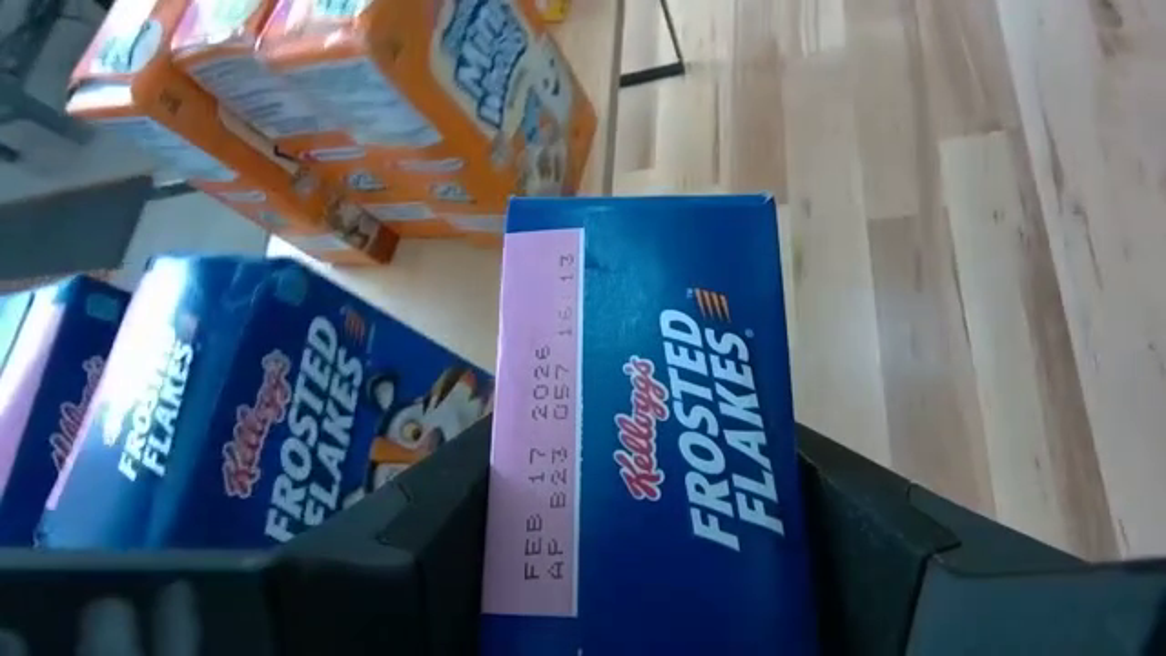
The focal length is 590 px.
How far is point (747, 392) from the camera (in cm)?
8.1
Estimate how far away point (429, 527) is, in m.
0.065
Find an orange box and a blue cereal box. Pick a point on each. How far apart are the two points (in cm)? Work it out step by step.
Orange box: pixel (135, 97), depth ≈ 18.1 cm
Blue cereal box: pixel (649, 558), depth ≈ 7.5 cm
Offset in the image plane ≈ 17.9 cm
Depth offset = 18.1 − 7.5 = 10.6 cm
Total distance = √(offset in the image plane² + depth offset²) = √(17.9² + 10.6²) = 20.8 cm
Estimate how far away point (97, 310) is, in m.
0.162
